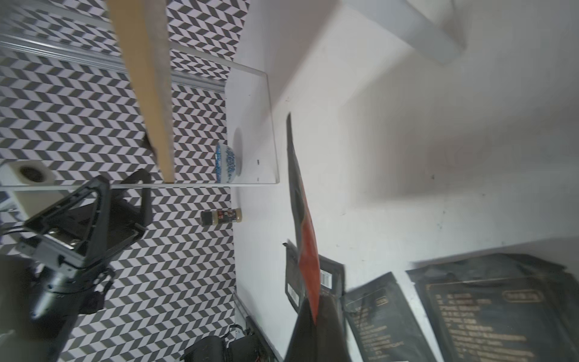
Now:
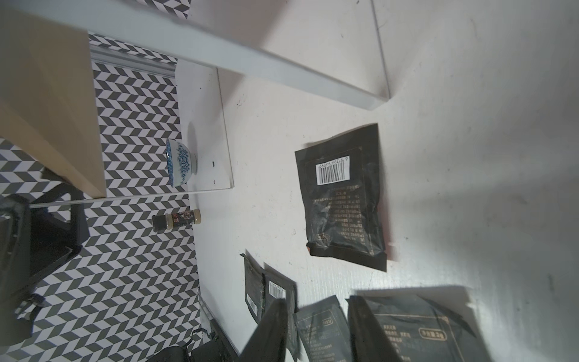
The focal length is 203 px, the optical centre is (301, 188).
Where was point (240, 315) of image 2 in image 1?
[278, 311]
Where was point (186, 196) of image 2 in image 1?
[229, 198]
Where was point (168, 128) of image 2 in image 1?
[216, 136]
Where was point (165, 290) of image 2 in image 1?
[206, 285]
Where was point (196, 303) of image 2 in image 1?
[232, 301]
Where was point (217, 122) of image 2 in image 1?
[264, 122]
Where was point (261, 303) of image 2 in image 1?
[304, 291]
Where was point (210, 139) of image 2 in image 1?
[256, 139]
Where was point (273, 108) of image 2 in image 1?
[324, 95]
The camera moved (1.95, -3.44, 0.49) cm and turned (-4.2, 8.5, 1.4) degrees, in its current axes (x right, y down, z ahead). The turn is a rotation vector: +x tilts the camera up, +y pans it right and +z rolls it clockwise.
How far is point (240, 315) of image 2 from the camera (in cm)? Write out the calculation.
In image 1: (278, 311)
Lens distortion: small, but non-square pixels can throw off triangulation
Depth by eye ~ 35.7 cm
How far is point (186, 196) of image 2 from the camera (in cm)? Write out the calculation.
In image 1: (229, 198)
Lens distortion: small
Without the rotation = (229, 198) rotated by (4.2, -8.5, -1.4) degrees = (193, 186)
Disparity in y = 186 - 196 = -10 px
Pixels from centre = 186 - 188 = -2 px
Depth = (focal length * move down - pixels from centre * move ahead) / disparity = (203 * (-3.44) - (-2) * 0.49) / (-10) = (-698.32 - (-0.98)) / (-10) = -697.34 / (-10) = 69.7 cm
